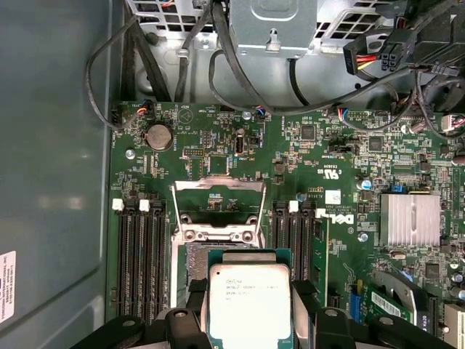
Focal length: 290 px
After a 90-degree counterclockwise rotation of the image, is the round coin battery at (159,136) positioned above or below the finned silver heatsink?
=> Below
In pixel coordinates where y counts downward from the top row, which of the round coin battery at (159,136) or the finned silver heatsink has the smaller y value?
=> The round coin battery
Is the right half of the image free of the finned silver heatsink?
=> No
